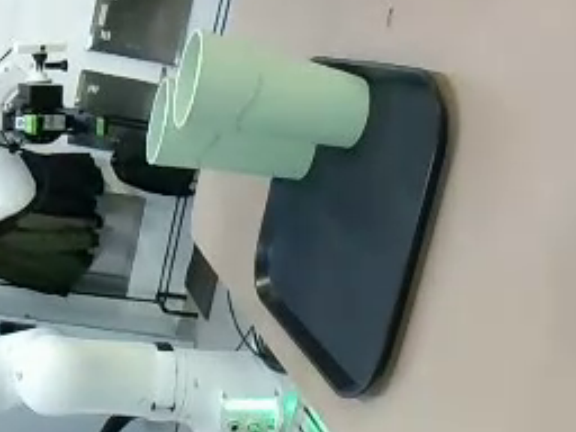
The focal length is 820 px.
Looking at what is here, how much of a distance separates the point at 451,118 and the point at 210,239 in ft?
2.102

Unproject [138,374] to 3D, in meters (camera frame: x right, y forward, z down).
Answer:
(-0.204, 1.089, 0.217)

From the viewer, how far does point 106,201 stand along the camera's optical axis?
4.735 metres

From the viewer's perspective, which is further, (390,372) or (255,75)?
(255,75)

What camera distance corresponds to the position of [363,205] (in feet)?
2.270

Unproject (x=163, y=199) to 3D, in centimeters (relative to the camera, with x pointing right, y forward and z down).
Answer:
(-74.3, 484.0, -10.4)

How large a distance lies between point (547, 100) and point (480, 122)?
2.88 inches

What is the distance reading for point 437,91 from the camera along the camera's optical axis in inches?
23.09

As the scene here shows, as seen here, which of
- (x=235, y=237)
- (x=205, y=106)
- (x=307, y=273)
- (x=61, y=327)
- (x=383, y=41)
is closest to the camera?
(x=205, y=106)

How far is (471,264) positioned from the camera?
524mm

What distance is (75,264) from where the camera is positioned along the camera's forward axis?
4431 millimetres

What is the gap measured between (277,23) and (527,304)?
65.4 centimetres

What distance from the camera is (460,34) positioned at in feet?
1.915

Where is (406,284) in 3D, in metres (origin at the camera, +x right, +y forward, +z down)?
(0.086, 0.588, 0.049)

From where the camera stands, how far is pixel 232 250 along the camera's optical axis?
41.10 inches

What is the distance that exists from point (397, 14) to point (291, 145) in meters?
0.169

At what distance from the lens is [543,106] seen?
47.7 centimetres

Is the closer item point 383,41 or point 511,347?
point 511,347

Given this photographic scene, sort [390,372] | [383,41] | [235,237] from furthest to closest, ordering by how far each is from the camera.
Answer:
[235,237] > [383,41] > [390,372]

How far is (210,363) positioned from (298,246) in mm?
390

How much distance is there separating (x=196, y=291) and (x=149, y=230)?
47.0 centimetres

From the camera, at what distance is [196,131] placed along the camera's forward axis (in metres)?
0.688

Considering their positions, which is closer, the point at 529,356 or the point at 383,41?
the point at 529,356
